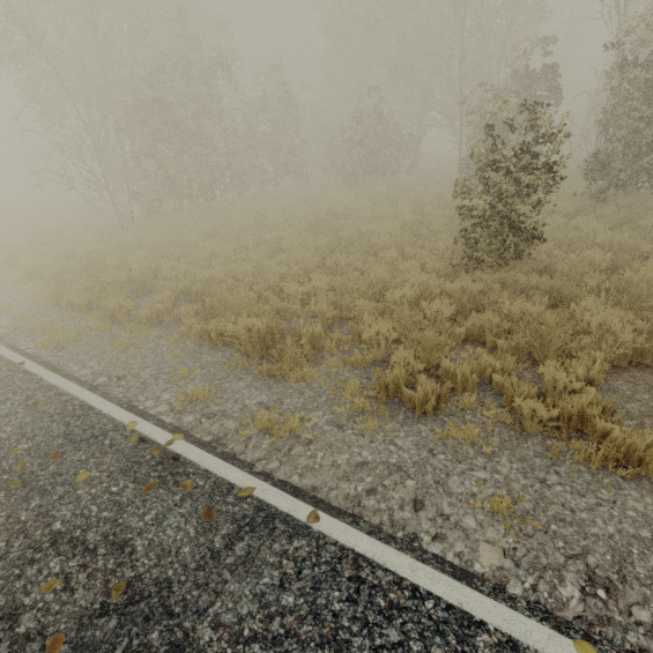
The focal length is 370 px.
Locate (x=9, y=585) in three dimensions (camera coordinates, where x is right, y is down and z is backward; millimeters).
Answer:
(-2390, 1951, -2657)

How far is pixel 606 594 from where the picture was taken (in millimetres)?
2572

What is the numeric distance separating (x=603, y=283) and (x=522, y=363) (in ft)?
10.2

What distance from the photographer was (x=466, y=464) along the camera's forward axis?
3665mm

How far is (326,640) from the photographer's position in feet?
7.49

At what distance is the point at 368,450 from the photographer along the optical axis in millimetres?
3911

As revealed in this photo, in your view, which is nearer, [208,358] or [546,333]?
[546,333]

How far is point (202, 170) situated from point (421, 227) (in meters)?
11.9

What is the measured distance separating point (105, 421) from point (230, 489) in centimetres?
210

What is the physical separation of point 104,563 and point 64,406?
8.93ft

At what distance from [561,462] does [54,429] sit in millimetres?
5544

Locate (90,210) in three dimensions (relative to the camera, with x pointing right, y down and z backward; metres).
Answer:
(-9.52, -4.65, -14.60)

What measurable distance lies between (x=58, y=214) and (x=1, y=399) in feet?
72.2

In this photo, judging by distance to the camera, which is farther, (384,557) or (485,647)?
(384,557)

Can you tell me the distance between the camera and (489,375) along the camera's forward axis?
15.5 ft

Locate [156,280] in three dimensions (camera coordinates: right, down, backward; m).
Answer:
(-4.56, -1.23, -9.73)

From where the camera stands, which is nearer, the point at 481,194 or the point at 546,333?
the point at 546,333

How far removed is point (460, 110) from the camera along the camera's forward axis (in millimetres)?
17911

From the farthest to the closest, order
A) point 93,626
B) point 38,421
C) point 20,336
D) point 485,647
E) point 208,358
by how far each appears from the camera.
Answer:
point 20,336, point 208,358, point 38,421, point 93,626, point 485,647

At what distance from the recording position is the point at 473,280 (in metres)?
7.08

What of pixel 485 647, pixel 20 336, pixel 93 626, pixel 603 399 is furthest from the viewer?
pixel 20 336

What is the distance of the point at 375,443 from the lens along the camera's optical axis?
13.1 ft

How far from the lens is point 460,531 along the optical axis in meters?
3.04
